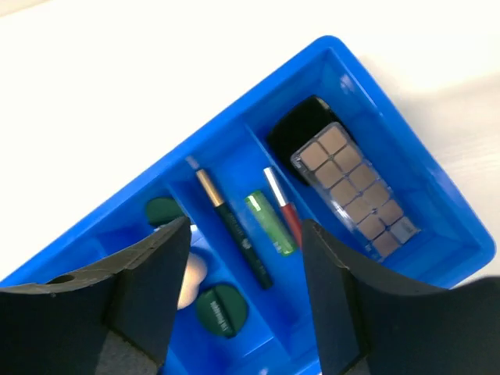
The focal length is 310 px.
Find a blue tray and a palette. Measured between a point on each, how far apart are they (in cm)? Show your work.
Blue tray: pixel (466, 246), depth ≈ 22.4 cm
Palette: pixel (330, 160), depth ≈ 26.7 cm
Offset in the image plane ≈ 11.2 cm
Depth offset = 26.7 - 22.4 = 4.3 cm
Straight-line distance = sqrt(offset in the image plane^2 + depth offset^2) = sqrt(11.2^2 + 4.3^2) = 12.0 cm
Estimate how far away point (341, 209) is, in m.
0.273
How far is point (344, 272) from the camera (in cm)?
8.2
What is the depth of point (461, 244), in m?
0.230
